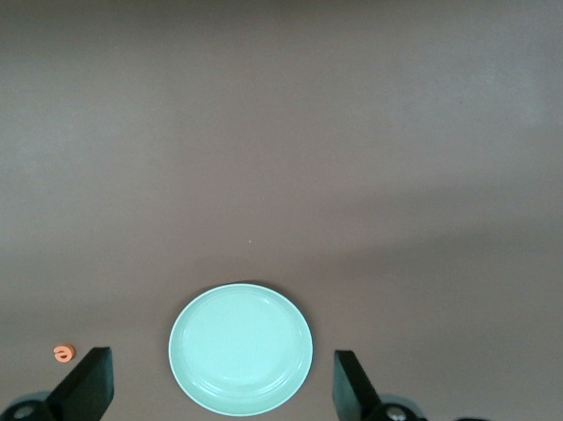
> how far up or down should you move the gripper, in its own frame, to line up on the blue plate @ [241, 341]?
down: 15.6 centimetres
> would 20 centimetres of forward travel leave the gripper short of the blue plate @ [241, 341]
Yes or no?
yes
